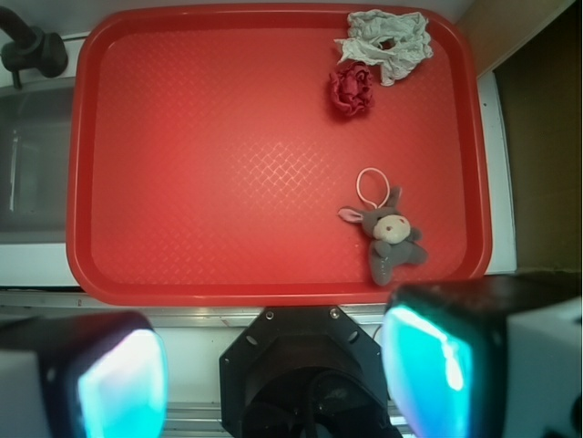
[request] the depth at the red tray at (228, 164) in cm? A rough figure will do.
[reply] Measured from the camera, the red tray at (228, 164) is 29 cm away.
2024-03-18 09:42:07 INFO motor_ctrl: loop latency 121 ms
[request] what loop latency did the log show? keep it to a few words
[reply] 121 ms
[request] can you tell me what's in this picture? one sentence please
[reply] a red tray seen from above with a small grey stuffed animal on a loop, a crumpled dark red item and a crumpled pale cloth on it, with parts of a gripper at the bottom.
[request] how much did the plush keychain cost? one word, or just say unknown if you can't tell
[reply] unknown
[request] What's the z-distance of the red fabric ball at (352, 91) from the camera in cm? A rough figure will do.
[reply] The distance from the camera to the red fabric ball at (352, 91) comes out to 26 cm.
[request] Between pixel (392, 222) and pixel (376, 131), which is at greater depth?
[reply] Between pixel (392, 222) and pixel (376, 131), the one lying at greater depth is pixel (376, 131).
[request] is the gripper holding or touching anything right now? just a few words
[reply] no, it's holding nothing
